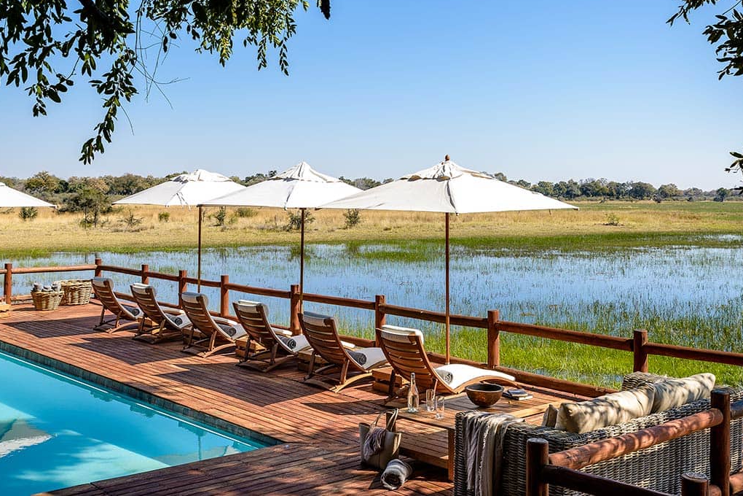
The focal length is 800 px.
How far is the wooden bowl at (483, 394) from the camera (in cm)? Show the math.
Edges: (463, 391), (503, 391)
True span ~ 29.4 cm
Apparent span = 503 - 463 = 40 px
Depth = focal length * true span / apparent span = 800 * 29.4 / 40 = 588.0 cm
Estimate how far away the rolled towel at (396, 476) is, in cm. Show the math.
Edges: (403, 460), (386, 489)
True span ~ 22.1 cm
Apparent span = sqrt((403 - 386)**2 + (489 - 460)**2) = 34 px
Depth = focal length * true span / apparent span = 800 * 22.1 / 34 = 520.0 cm
